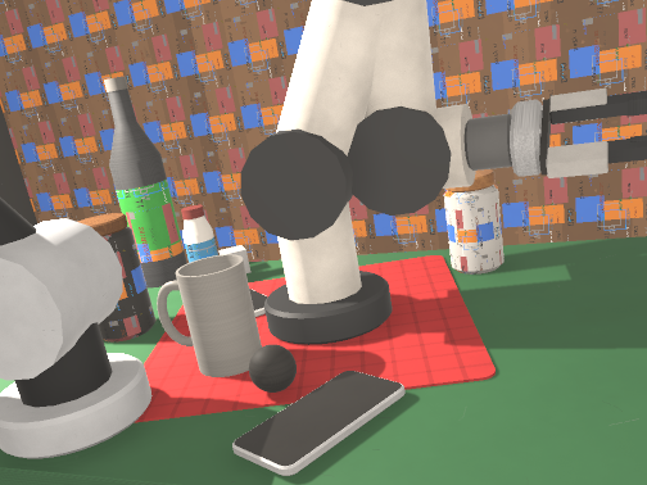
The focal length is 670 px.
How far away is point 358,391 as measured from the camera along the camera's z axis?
551mm

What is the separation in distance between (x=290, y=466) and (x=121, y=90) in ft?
2.17

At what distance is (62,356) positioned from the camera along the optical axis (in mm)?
537

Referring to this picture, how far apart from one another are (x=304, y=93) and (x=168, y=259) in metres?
0.44

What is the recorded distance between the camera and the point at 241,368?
64.2cm

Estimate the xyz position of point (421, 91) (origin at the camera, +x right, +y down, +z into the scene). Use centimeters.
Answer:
(9.2, -14.1, 65.6)

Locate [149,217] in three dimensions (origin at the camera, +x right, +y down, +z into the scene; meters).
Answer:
(-0.252, -0.036, 0.964)

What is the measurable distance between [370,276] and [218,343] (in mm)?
203

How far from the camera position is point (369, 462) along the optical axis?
0.47m

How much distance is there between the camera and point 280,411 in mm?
561

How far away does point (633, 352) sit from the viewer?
56.6 cm

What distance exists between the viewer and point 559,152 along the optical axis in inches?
24.77

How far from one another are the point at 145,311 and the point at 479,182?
419 millimetres

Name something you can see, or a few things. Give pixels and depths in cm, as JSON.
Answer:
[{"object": "phone", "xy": [317, 422], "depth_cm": 51.2}, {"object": "jar", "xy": [475, 225], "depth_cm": 79.2}, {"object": "mug", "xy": [215, 313], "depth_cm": 62.3}, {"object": "ball", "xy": [272, 368], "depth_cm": 57.0}]

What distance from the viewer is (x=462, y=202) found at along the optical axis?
78.8 centimetres
